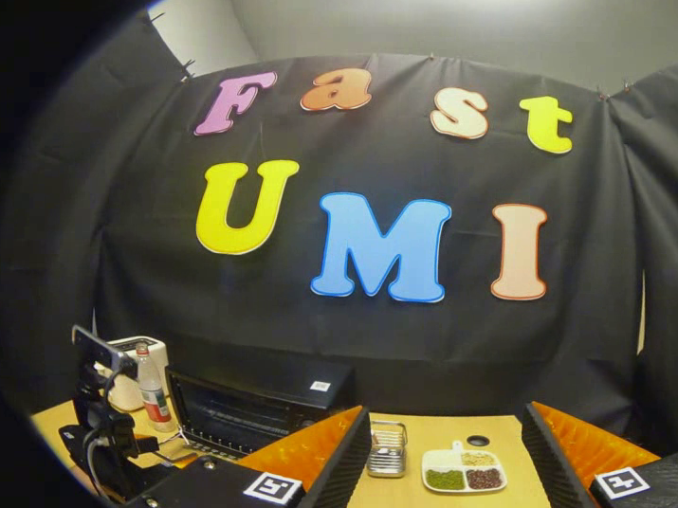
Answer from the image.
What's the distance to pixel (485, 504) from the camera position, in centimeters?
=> 26.4 centimeters
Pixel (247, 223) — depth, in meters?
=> 0.823 meters
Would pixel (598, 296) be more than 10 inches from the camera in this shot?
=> yep
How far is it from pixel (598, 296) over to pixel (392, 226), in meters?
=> 0.582 meters
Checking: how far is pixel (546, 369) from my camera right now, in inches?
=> 22.4 inches
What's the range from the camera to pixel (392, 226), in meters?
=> 0.726 meters
